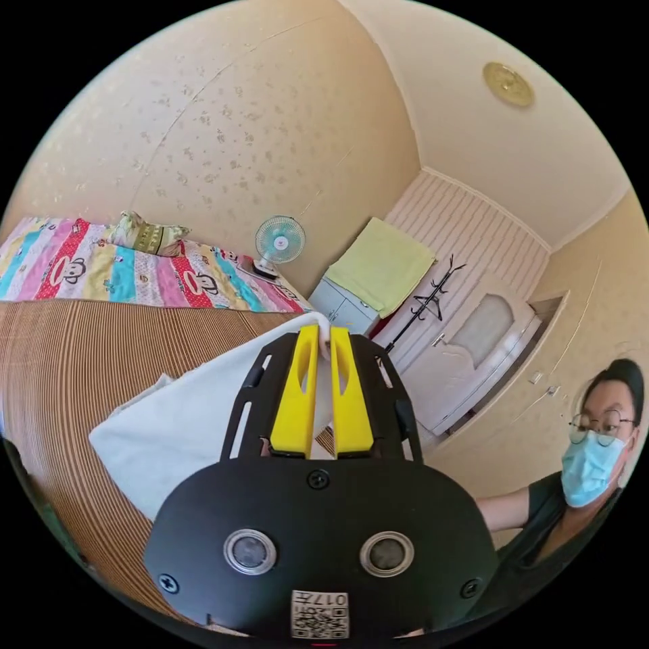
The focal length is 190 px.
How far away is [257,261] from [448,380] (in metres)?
3.126

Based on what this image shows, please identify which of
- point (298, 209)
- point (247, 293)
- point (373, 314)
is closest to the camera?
point (247, 293)

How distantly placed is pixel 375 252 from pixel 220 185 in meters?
2.196

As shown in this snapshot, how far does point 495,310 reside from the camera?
2169mm

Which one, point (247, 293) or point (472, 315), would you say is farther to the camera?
point (472, 315)

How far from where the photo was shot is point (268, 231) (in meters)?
1.550

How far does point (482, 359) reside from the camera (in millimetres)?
2308

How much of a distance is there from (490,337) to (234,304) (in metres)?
3.227

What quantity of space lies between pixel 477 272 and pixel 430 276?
751 millimetres

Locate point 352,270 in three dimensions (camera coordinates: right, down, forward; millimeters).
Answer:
(381, -923, 2799)

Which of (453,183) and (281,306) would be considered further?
(453,183)

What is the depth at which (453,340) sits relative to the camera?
2.544 m

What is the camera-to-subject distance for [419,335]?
279.6cm

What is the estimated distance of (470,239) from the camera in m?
2.261

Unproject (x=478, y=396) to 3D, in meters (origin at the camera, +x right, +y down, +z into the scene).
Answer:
(2.349, 1.016, 2.322)

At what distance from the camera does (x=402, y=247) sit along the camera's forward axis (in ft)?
8.198

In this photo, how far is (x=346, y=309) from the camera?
280.9 cm

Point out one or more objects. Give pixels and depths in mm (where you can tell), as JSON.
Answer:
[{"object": "colourful cartoon quilt", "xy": [136, 270]}, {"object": "mat", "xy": [101, 351]}, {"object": "coat rack", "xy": [426, 304], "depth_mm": 2582}, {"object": "desk fan", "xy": [279, 240], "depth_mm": 1615}, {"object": "door", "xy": [473, 345], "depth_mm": 2382}, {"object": "small cushion", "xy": [145, 235]}]
